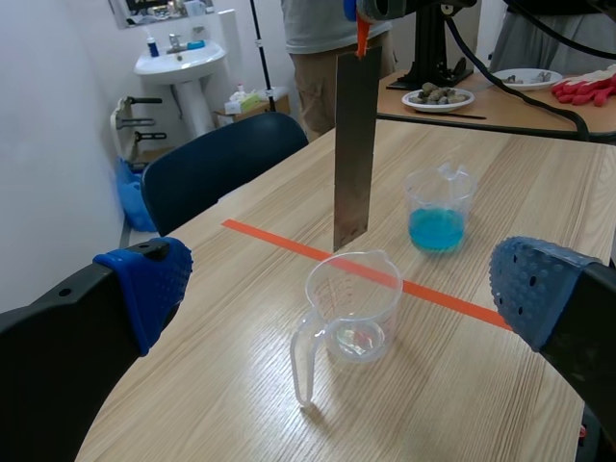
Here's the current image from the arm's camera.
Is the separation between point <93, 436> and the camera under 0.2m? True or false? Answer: False.
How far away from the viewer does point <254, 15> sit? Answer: 187.8cm.
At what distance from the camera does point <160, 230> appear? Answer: 69.9cm.
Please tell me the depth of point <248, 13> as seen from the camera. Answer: 228.1cm.
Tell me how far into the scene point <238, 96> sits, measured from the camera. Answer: 240.4cm.
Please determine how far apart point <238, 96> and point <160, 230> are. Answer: 193.2cm.
